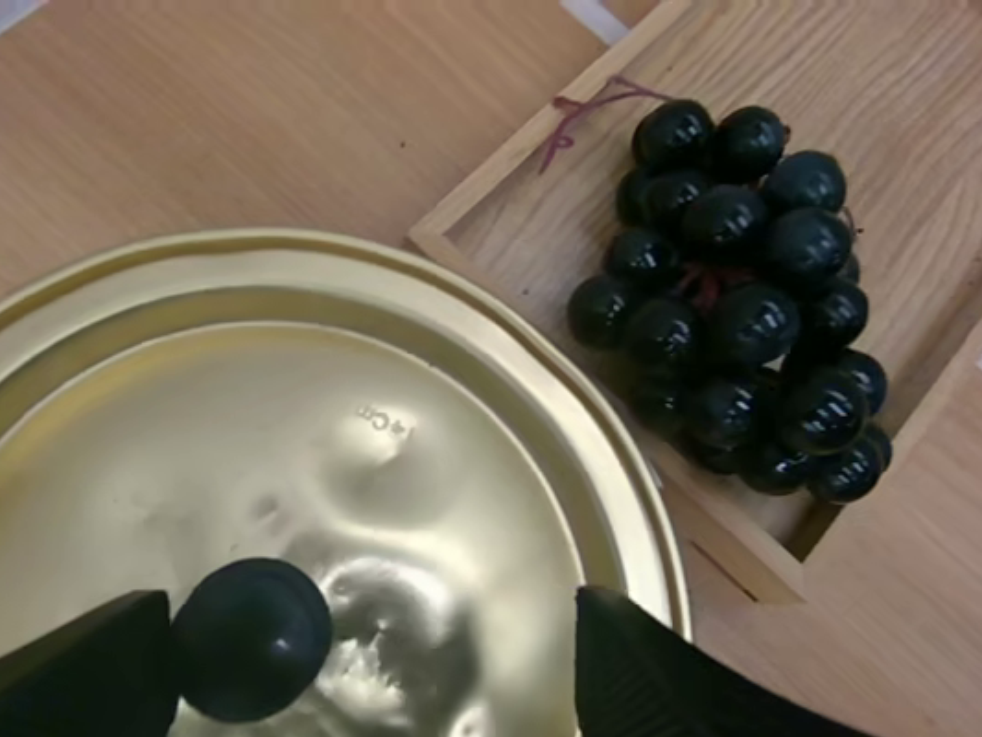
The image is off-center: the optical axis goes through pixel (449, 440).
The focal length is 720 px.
Input: so where's the black knob relative to the camera? x, y, z please, in meters, axes x right, y down, z forward.
Output: (-0.033, 0.034, 0.123)
